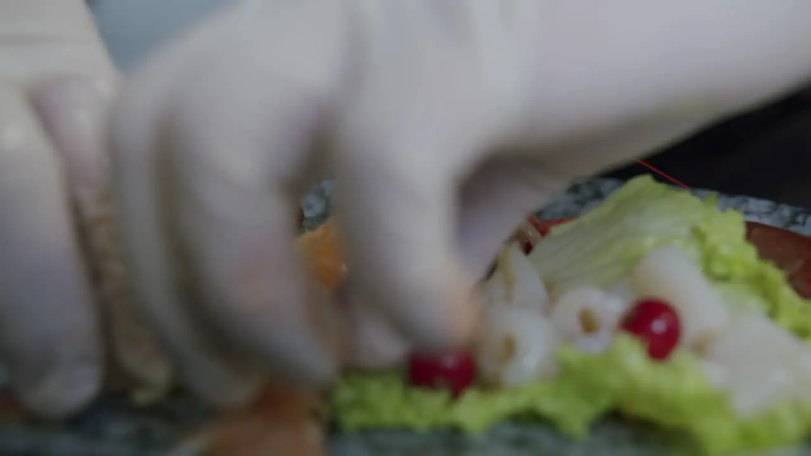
In this image, the depth of the food garnish located at x=443, y=372 is roughly 0.262m.
The depth of pixel x=498, y=382 is 0.267m.
Measured from the camera, pixel x=419, y=309 is 0.217m away.
As the crow flies, pixel x=498, y=382 to the food garnish located at x=443, y=372 is 0.013m.
Of pixel x=355, y=237 and pixel x=784, y=368, the lower depth value goes to pixel x=355, y=237.
The actual distance between pixel x=784, y=368 and pixel x=355, y=237 is close to 0.101m.
